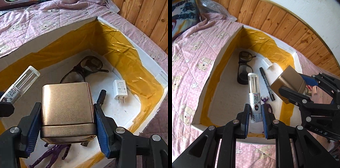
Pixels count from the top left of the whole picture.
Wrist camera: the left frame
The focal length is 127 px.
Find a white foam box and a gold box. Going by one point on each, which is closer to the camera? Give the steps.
White foam box: pixel (34, 45), depth ≈ 23.2 cm
Gold box: pixel (67, 104), depth ≈ 10.6 cm
Comparison: 10.6 < 23.2
Closer: gold box
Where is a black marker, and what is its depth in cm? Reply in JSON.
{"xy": [101, 95], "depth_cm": 27.7}
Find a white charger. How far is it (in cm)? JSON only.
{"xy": [119, 89], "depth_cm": 27.6}
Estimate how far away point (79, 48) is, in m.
0.331
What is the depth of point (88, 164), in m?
0.160
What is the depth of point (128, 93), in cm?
29.3
